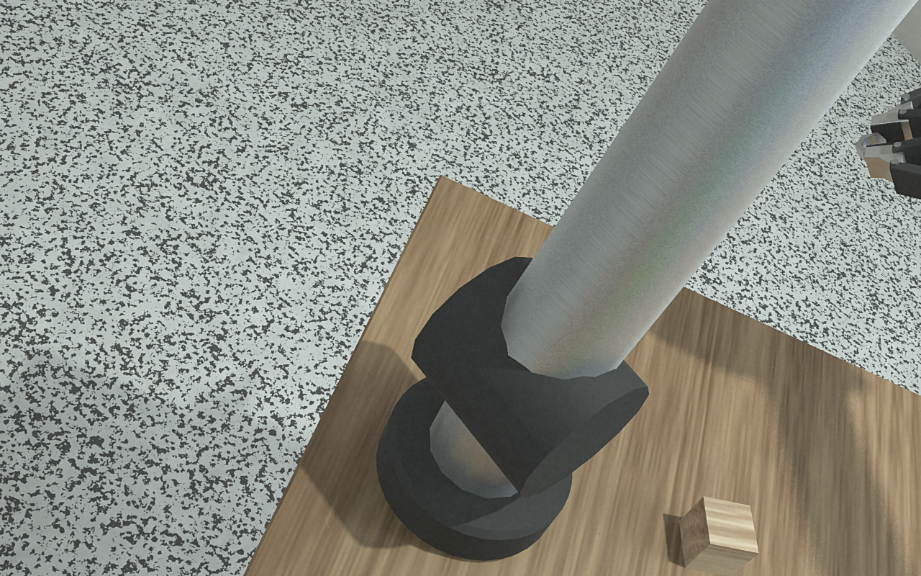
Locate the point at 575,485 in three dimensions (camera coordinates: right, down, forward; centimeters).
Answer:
(7.7, 13.3, 72.5)

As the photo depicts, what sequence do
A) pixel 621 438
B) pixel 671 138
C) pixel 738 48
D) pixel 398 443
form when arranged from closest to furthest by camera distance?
pixel 738 48, pixel 671 138, pixel 398 443, pixel 621 438

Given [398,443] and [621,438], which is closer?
[398,443]

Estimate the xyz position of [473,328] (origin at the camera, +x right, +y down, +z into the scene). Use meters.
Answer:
(0.007, 0.022, 0.589)

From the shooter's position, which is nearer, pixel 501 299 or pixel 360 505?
pixel 501 299

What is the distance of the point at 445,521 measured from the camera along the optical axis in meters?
0.64

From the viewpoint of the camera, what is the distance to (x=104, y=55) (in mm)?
1957

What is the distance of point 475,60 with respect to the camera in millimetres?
2319

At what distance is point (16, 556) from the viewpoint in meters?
1.33

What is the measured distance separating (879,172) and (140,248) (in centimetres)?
128.5

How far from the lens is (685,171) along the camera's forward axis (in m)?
0.49

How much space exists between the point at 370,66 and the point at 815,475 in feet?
5.15

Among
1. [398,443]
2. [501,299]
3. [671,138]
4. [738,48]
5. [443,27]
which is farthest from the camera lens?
[443,27]

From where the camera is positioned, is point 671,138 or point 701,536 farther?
point 701,536

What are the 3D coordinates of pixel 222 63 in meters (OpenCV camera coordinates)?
(-0.452, -0.426, 2.047)

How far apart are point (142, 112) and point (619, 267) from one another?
1.54 m

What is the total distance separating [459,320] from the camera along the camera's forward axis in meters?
0.59

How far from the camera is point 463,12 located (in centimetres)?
242.3

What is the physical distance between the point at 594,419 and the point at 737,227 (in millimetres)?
1749

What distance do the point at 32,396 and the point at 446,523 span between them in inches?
40.15

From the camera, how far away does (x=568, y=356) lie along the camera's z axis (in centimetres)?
56.2

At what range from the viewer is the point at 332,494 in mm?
662

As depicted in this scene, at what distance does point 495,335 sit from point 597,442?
9.6cm
